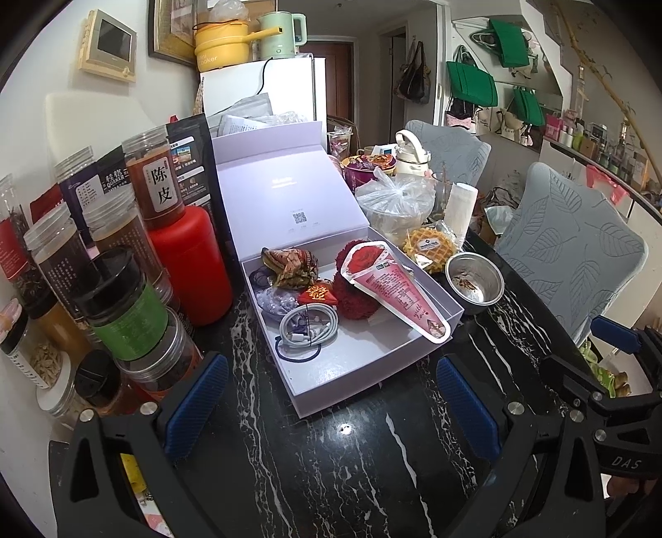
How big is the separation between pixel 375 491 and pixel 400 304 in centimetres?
20.3

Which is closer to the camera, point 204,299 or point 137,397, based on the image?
point 137,397

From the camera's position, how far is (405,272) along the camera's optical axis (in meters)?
0.299

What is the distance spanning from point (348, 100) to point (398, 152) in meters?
3.576

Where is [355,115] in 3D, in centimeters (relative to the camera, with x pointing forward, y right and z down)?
(321.7, 38.2, -246.5)

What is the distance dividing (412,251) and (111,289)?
0.398 m

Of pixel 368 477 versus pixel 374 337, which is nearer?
pixel 368 477

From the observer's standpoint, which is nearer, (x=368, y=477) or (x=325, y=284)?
(x=368, y=477)

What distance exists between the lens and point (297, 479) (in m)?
0.190

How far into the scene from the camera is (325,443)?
221 millimetres

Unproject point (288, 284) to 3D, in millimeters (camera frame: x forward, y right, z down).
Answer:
(340, -56, 5)

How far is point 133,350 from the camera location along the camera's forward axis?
15.8 centimetres

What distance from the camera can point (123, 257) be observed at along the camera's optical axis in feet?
0.495

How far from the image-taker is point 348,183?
0.580 metres

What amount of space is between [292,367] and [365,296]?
12.3cm

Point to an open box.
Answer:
(372, 360)

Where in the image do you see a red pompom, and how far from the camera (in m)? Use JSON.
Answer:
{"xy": [352, 298], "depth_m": 0.308}

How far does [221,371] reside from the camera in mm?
104

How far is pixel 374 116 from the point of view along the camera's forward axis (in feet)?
9.376
